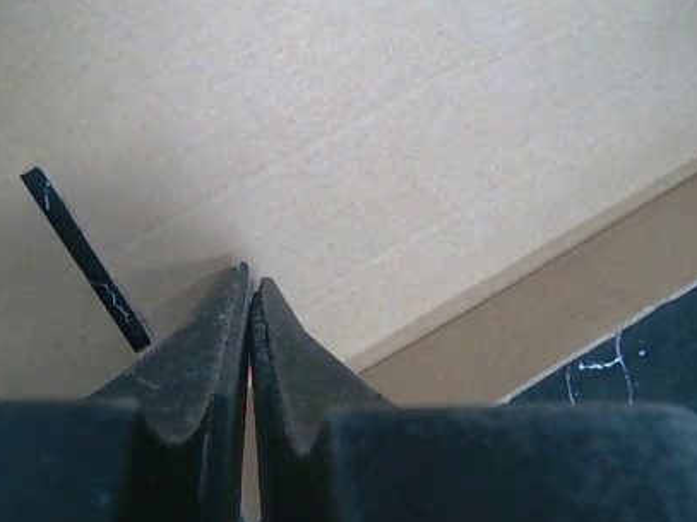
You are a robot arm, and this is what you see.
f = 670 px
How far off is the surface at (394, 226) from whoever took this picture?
Roughly 6.4in.

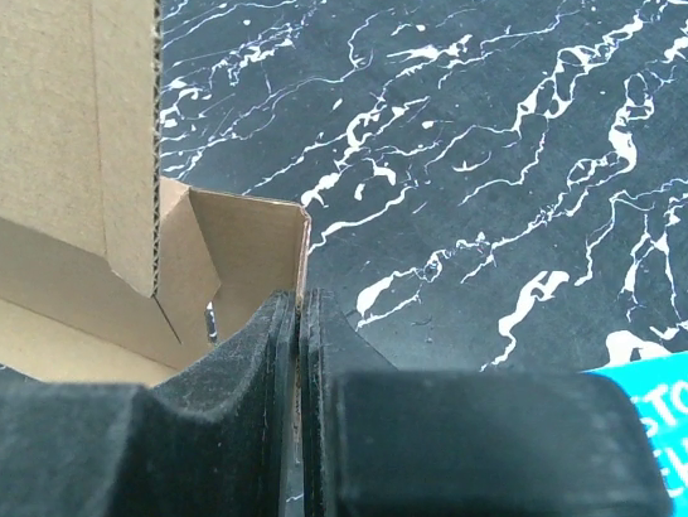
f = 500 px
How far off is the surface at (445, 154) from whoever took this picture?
Roughly 12.0in.

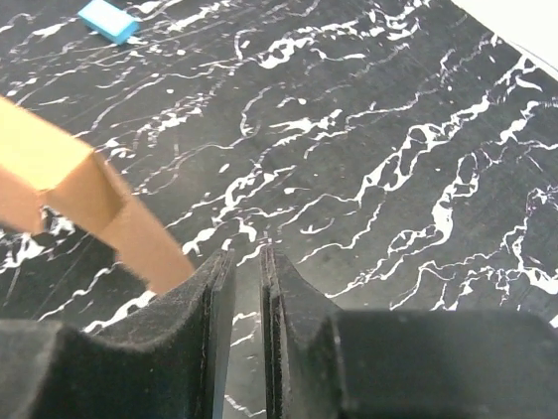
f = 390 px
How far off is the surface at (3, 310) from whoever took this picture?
Roughly 11.5in.

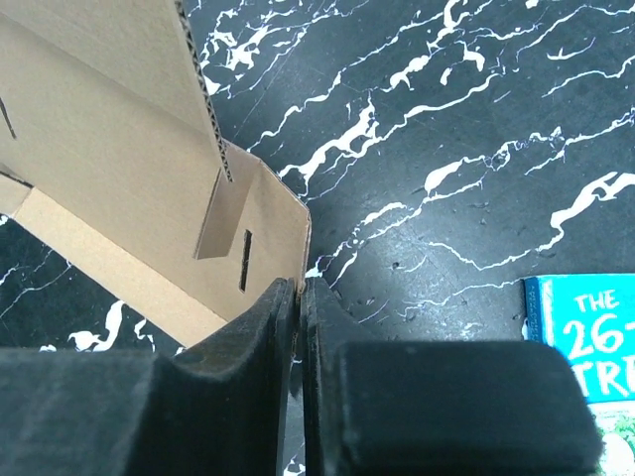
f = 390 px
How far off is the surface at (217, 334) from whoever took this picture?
Roughly 3.5in.

